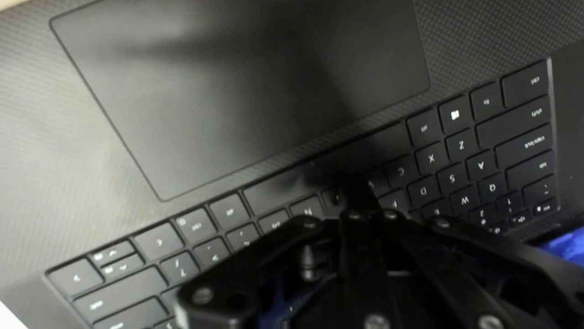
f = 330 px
Measured in 3D, the distance from pixel (357,35) to pixel (160,269) is 0.16 m.
Relative to the camera, pixel (325,27) sits at a depth of 0.15 m.
Pixel (256,75) lies at roughly 0.15 m from the camera.
